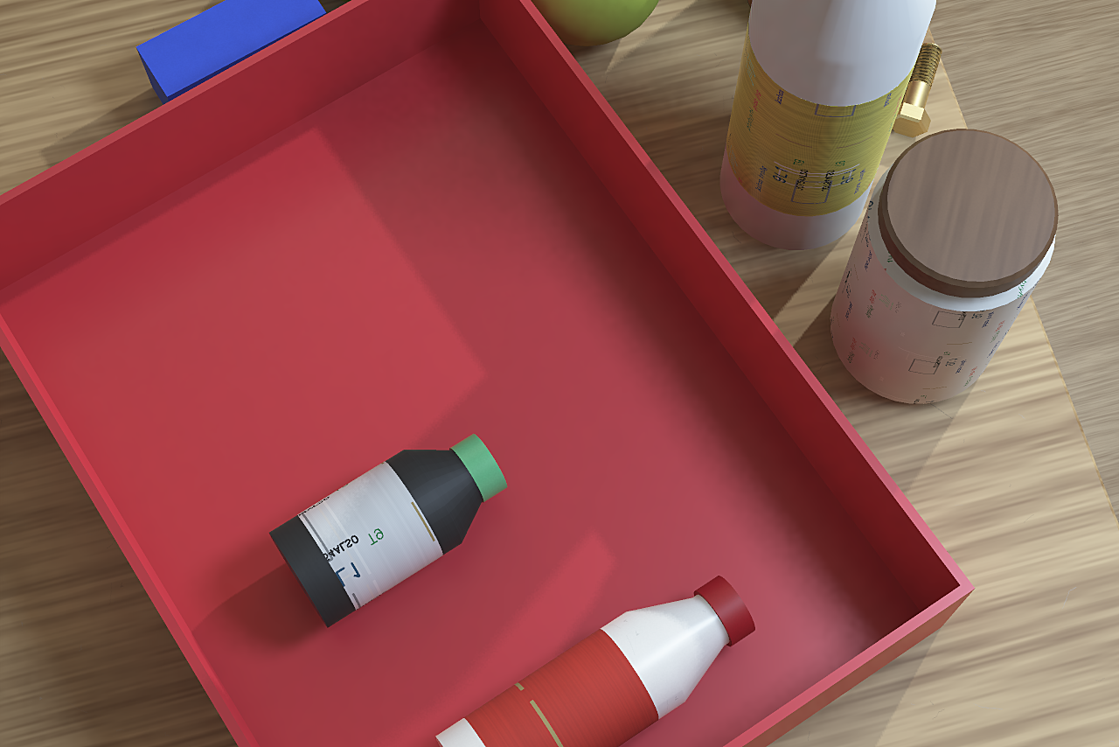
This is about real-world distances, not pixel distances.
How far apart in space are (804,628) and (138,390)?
13.49 inches

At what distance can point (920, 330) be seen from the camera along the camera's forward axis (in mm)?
825

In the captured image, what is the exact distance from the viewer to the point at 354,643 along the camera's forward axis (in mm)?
868

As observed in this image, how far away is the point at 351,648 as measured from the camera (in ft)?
2.844

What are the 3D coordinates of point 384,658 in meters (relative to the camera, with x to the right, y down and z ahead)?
(-0.082, 0.133, 0.865)

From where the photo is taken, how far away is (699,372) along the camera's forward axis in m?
0.916

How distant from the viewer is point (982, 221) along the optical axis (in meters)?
0.790

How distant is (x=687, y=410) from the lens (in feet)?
2.981

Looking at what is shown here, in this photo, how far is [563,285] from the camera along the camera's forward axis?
93.2 cm

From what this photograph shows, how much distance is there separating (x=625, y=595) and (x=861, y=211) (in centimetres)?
23.4

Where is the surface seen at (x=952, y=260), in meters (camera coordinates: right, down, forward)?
(0.166, -0.048, 0.783)

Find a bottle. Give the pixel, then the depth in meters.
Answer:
(386, 525), 0.836 meters

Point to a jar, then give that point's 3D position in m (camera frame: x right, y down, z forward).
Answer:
[942, 264], at (0.162, -0.046, 0.783)

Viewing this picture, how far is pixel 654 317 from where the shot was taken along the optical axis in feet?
3.038

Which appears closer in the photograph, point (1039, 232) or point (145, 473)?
point (1039, 232)

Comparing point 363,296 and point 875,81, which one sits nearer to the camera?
point 875,81

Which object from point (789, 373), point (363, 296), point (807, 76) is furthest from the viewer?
point (363, 296)

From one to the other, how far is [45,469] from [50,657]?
0.093 metres

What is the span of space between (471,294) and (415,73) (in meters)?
0.130
